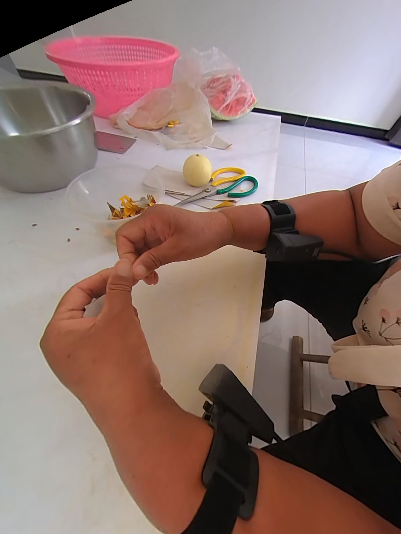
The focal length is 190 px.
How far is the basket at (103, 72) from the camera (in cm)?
52.1
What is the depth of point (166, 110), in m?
0.439
